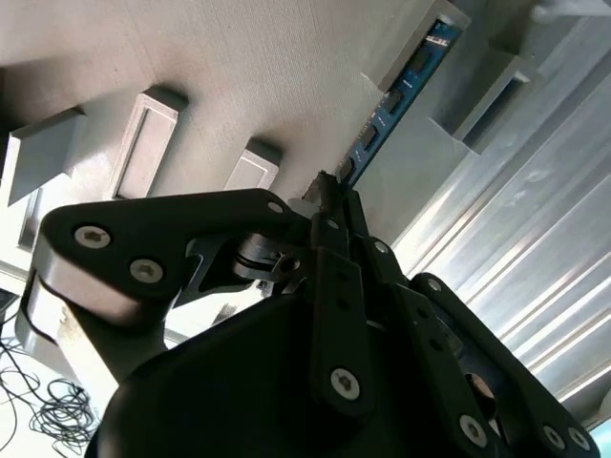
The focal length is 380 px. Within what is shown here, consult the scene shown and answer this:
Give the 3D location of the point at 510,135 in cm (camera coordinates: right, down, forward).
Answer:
(9.6, -4.2, 17.5)

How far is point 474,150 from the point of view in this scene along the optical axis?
148 mm

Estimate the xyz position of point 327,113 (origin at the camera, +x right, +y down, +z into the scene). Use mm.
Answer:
(10, -49, 165)

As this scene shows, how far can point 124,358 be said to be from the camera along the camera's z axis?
0.068m

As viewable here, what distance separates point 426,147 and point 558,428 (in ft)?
0.393

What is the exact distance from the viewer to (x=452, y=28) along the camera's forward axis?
12.6cm

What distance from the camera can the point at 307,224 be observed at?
0.122 m

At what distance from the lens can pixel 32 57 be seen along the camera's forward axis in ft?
0.512

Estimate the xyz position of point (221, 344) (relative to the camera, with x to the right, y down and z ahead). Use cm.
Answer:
(-1.5, 2.2, 7.0)

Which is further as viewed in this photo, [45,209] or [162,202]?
[45,209]

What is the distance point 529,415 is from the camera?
0.281 ft

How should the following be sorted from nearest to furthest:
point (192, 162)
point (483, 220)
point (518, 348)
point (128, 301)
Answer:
point (128, 301) → point (192, 162) → point (483, 220) → point (518, 348)

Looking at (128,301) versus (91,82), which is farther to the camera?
(91,82)

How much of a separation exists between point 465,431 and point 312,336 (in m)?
0.032

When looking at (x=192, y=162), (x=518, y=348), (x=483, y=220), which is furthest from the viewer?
(x=518, y=348)

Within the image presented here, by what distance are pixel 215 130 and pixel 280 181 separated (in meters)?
0.038

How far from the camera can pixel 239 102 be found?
0.163m

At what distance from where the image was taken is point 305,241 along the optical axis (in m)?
0.116

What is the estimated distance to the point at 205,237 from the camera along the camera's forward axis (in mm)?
96

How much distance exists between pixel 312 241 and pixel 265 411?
0.054 meters

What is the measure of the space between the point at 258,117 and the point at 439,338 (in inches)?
4.68

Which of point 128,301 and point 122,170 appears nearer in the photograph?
point 128,301

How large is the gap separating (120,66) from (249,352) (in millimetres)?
141
